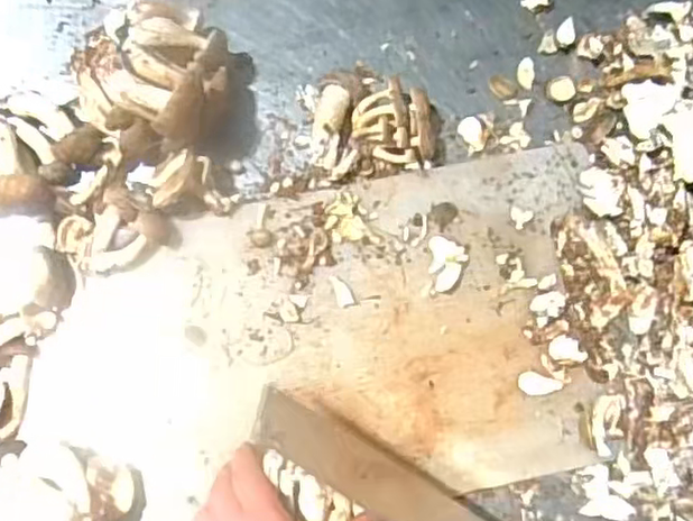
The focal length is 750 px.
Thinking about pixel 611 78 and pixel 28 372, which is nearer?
pixel 28 372

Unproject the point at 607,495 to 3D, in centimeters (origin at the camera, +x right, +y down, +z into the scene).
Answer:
(19.8, 17.8, 56.8)

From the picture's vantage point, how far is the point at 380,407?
568mm

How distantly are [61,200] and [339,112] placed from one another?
0.23 meters

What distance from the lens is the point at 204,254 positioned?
22.91 inches

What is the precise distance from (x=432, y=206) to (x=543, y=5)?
0.21 metres

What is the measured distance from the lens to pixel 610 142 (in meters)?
0.63

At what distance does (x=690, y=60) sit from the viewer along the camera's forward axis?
0.65 meters

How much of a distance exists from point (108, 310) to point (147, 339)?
0.123 feet

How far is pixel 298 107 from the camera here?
0.63m

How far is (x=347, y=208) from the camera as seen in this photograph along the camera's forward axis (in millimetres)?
597

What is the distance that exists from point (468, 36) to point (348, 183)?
174mm

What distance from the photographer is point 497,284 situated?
59.4 centimetres

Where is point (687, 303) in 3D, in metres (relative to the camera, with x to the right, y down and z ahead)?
(0.254, 0.032, 0.562)

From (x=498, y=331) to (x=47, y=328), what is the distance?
1.134ft

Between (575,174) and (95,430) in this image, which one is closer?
(95,430)

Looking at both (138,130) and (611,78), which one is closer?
(138,130)

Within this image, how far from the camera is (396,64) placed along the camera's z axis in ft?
2.12

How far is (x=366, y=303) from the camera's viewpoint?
0.58 meters

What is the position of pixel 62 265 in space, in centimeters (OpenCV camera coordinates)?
(-22.1, 0.4, 57.7)
